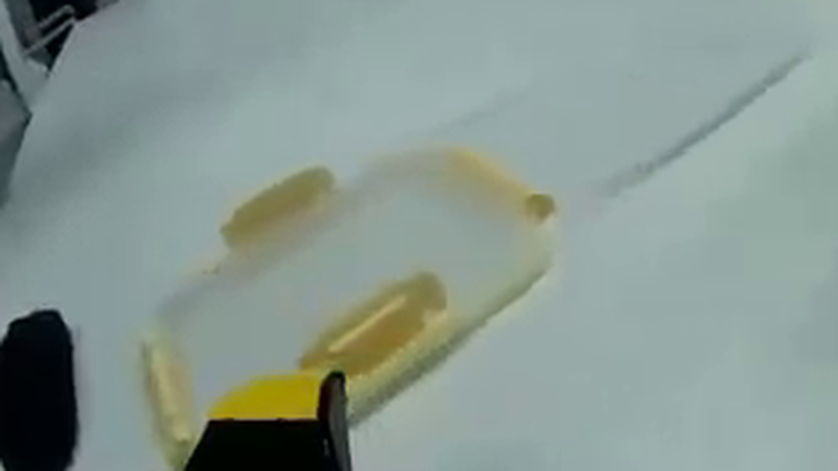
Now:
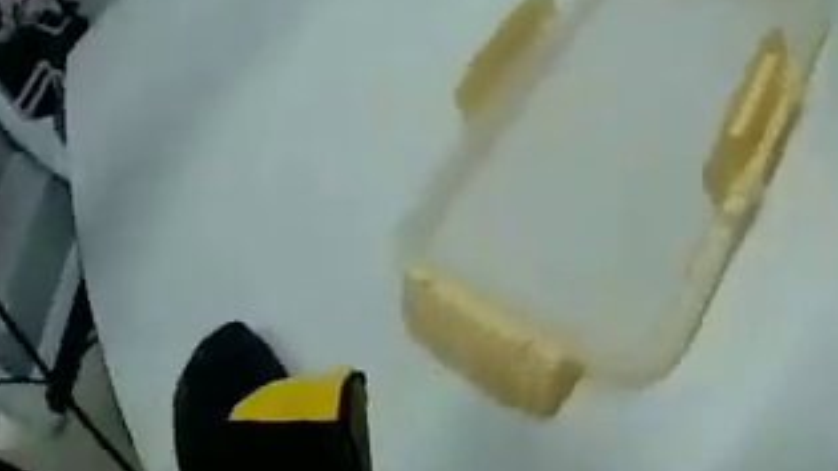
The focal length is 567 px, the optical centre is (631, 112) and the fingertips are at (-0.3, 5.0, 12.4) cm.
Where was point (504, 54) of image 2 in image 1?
[274, 211]
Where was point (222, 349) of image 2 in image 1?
[33, 331]
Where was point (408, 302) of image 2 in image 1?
[143, 358]
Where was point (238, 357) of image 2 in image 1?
[43, 342]
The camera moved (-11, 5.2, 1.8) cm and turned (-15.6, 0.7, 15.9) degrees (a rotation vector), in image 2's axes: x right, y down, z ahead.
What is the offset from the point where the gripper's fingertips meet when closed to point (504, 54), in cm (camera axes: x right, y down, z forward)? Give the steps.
Same point in image 1: (274, 211)
Lens distortion: too large to triangulate
Depth by eye ~ 20.8 cm
Right of the camera ~ -4.8 cm
Down from the camera ~ -2.2 cm
Offset = (right, down, depth) - fingertips = (-4.8, -2.2, 20.8) - (-0.3, 5.0, 12.4) = (-4.5, -7.2, 8.4) cm
Between the fingers? no
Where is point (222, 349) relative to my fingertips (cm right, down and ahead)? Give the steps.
Same point in image 1: (33, 331)
Lens distortion: too large to triangulate
Depth by eye ~ 16.0 cm
Right of the camera ~ -15.6 cm
Down from the camera ~ 9.1 cm
Offset = (right, down, depth) - fingertips = (-15.6, 9.1, 16.0) - (-0.3, 5.0, 12.4) = (-15.3, 4.1, 3.6) cm
Between the fingers? no
